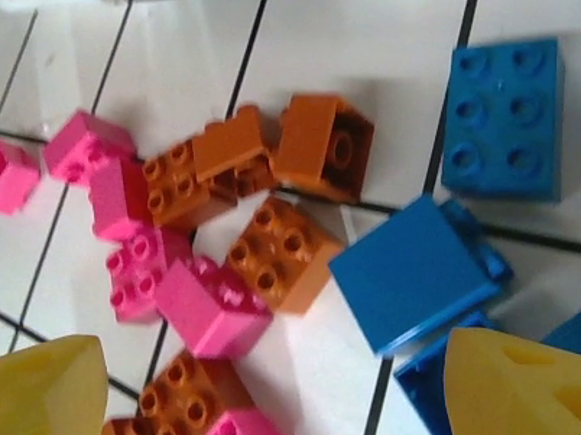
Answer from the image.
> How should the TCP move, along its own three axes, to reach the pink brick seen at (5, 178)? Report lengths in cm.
The gripper should go 14.3 cm to the left, 8.1 cm down and 20.6 cm forward.
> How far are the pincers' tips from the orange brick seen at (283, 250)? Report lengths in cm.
Estimated at 10.5 cm.
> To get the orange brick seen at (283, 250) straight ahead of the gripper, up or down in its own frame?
Shift down.
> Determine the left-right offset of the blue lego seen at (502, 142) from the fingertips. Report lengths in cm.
Best guess: 7.0 cm to the right.
